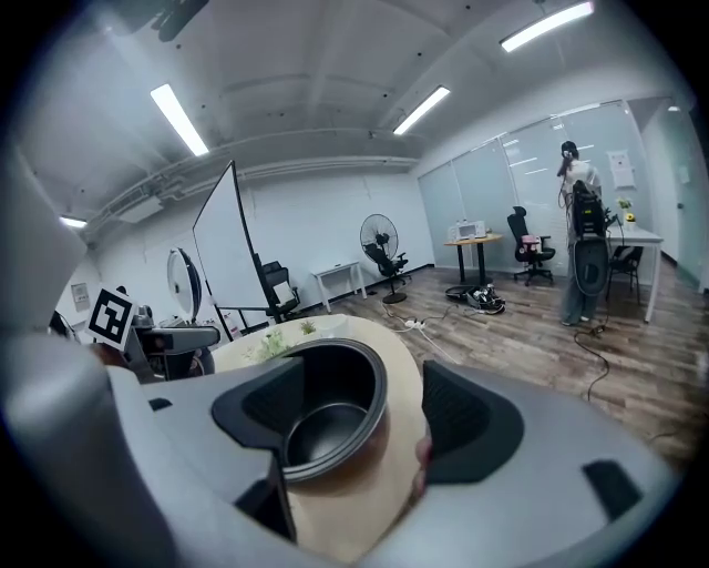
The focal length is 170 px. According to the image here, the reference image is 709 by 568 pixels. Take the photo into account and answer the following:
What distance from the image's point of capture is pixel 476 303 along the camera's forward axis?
1.726 metres

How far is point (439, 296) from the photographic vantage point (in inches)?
92.08

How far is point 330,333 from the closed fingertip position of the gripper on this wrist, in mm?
384

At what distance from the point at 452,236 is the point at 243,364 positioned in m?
2.865

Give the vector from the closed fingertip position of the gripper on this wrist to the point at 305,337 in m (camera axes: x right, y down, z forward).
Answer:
(-0.193, 0.152, 0.440)

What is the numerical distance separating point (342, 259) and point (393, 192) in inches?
79.18

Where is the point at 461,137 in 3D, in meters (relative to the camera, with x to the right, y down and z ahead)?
(1.873, -2.691, 2.292)

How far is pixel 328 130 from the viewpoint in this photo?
6.758 ft

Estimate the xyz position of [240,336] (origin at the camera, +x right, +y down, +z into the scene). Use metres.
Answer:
(-2.129, 1.009, 2.456)

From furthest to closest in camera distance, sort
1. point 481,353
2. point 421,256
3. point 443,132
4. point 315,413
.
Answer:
point 421,256 → point 443,132 → point 481,353 → point 315,413

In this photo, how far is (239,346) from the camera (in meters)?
0.662

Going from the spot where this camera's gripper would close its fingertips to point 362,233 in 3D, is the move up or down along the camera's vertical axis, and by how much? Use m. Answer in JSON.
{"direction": "up", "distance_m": 0.802}

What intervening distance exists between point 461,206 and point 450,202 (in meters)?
0.290

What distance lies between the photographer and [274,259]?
2852mm

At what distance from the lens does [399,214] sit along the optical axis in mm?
3712

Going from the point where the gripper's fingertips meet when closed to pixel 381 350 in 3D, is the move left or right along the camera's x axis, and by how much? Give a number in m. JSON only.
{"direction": "right", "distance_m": 0.061}

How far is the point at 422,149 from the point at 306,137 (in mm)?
2583

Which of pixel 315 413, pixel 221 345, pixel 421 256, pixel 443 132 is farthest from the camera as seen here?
pixel 421 256

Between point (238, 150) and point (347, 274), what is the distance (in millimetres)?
3251

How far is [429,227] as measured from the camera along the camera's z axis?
3.900 metres

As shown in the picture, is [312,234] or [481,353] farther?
[312,234]

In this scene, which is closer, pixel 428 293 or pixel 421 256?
pixel 428 293

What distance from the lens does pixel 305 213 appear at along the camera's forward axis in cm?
300.3

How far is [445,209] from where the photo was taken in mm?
3274

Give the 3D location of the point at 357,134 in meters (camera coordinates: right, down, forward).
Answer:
(-0.111, -3.102, 2.918)

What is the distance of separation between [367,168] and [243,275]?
365.9cm

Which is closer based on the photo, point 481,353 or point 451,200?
point 481,353
